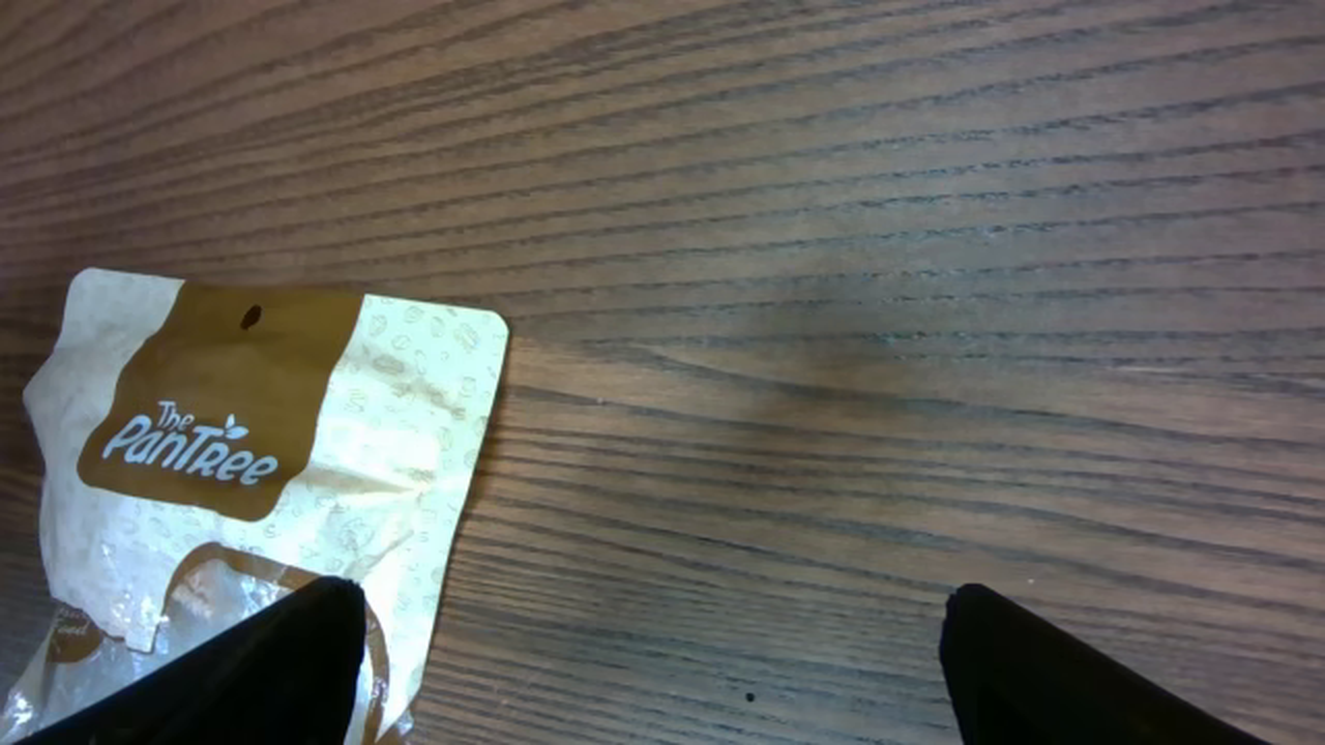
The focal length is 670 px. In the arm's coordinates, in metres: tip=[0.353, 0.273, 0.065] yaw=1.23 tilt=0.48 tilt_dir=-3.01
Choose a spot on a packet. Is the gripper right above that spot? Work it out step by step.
Packet: pixel (259, 414)
Spot straight below the gripper: (724, 510)
Error right in the picture: about -0.120 m
Error up in the picture: about 0.022 m
Picture right, in the arm's axes = (cos(yaw), sin(yaw)) = (cos(1.23), sin(1.23)) = (0.334, 0.942)
Picture up, in the arm's axes = (-sin(yaw), cos(yaw)) = (-0.942, 0.334)
Move = error right * picture right + error up * picture up = -0.120 * (0.334, 0.942) + 0.022 * (-0.942, 0.334) = (-0.061, -0.106) m
Target = tip + move = (0.353, 0.273) + (-0.061, -0.106) = (0.292, 0.167) m
Distance to move = sqrt((-0.061)^2 + (-0.106)^2) = 0.122 m
Lined up (within 0.02 m)? 0.122 >= 0.02, so no
